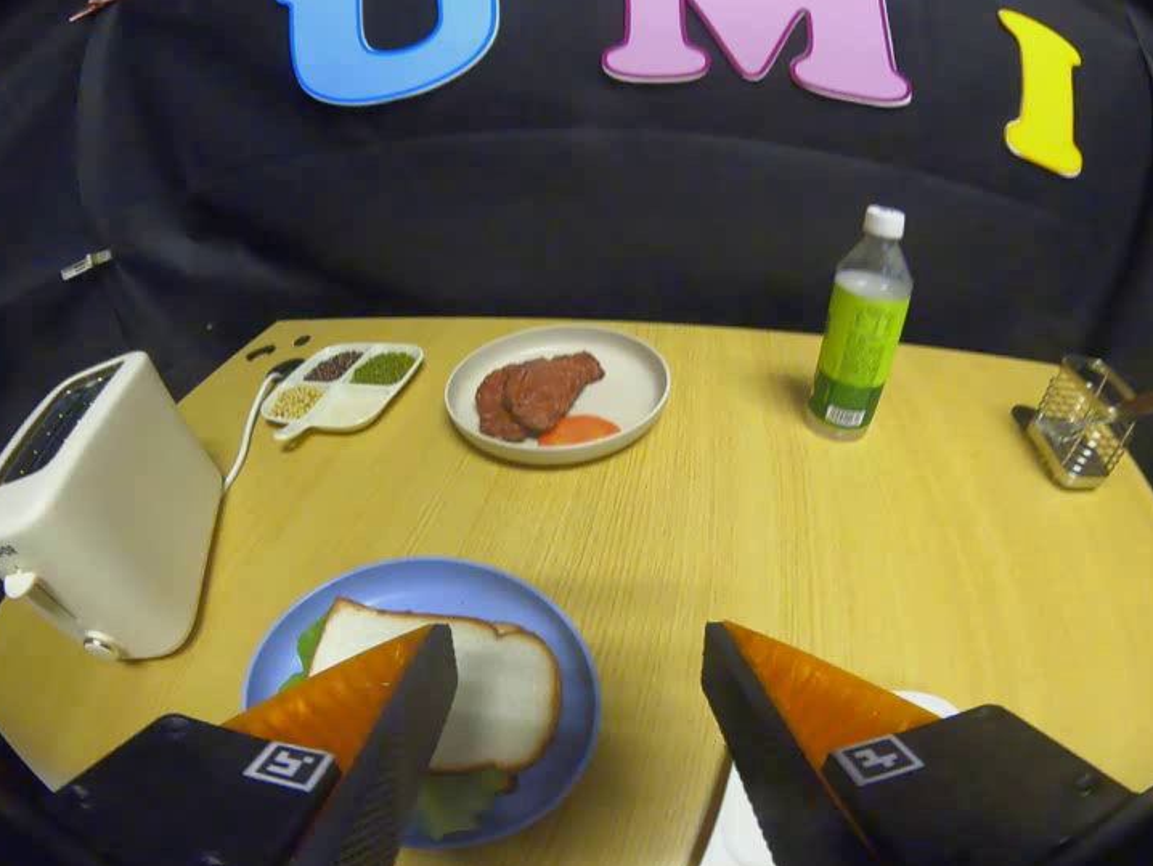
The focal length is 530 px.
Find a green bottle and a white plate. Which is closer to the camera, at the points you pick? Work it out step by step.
Green bottle: at (874, 285), depth ~ 33.4 cm
White plate: at (625, 397), depth ~ 49.3 cm
Comparison: 33.4 < 49.3
Answer: green bottle
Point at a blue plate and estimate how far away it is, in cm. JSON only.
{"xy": [403, 585], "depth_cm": 31.6}
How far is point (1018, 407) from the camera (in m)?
0.438
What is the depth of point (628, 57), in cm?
43.3
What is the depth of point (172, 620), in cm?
25.3
